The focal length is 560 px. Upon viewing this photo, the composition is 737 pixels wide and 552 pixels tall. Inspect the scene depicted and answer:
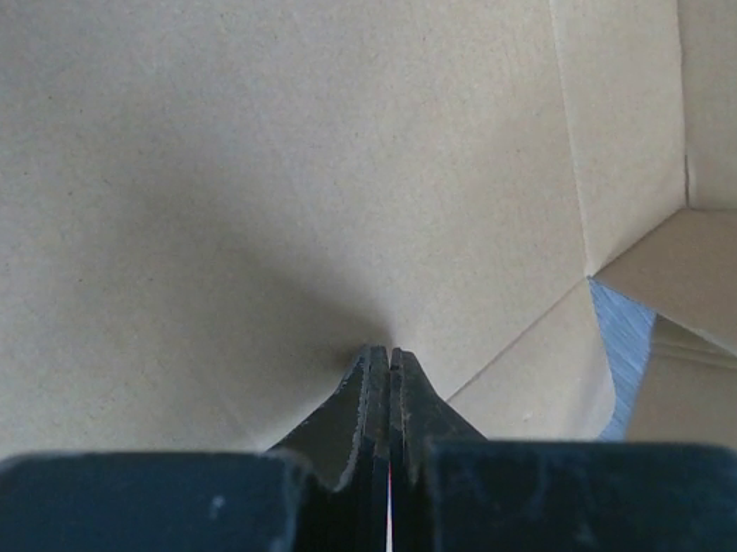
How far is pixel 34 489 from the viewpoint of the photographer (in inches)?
1.30

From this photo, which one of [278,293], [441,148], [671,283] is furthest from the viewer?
[671,283]

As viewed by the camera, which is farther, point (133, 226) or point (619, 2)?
point (619, 2)

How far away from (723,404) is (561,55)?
12.8cm

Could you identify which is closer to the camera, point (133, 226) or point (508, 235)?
point (133, 226)

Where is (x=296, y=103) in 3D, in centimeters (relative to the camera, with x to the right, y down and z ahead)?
(-1.5, -3.7, 11.9)

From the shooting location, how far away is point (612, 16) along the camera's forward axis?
0.568 ft

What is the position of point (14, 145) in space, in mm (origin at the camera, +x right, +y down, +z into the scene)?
(-57, -21, 93)

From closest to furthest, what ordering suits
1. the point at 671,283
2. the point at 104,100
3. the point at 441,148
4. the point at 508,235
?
the point at 104,100
the point at 441,148
the point at 508,235
the point at 671,283

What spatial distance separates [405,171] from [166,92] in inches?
2.37

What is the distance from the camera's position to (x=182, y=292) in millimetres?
113

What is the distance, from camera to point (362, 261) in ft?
0.462

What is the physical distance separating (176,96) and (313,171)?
3.3 cm

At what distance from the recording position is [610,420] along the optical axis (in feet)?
0.840

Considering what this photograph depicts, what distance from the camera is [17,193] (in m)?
0.094

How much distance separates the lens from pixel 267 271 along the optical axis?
12.3cm

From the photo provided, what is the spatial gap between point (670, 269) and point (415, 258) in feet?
0.360

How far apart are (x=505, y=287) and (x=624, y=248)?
2.81 inches

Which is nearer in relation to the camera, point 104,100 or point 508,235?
point 104,100

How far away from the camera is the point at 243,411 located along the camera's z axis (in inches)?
5.06

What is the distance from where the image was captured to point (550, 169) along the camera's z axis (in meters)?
0.173

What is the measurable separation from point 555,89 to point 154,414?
14.2cm

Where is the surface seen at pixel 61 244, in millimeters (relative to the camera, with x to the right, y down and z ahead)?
(-54, -6, 100)
